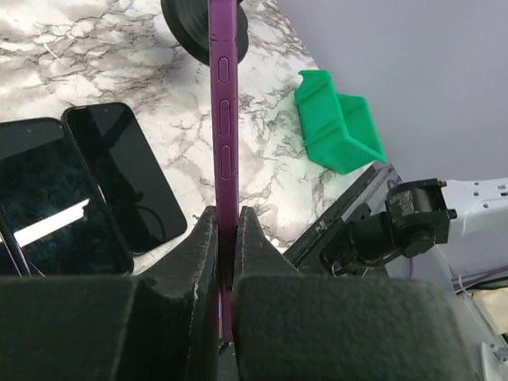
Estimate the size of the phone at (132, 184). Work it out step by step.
Physical size ≈ 14.6 cm
Edges: (91, 105), (163, 243)
Apparent size = sqrt((163 - 91)^2 + (243 - 105)^2) = 156 px
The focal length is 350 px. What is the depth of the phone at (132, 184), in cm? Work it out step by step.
Distance = focal length * physical size / apparent size = 350 * 14.6 / 156 = 32.8 cm
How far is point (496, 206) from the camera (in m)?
0.42
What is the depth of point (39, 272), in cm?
24.2
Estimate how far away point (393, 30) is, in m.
0.70
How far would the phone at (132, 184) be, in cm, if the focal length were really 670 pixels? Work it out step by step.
Distance = focal length * physical size / apparent size = 670 * 14.6 / 156 = 62.7 cm
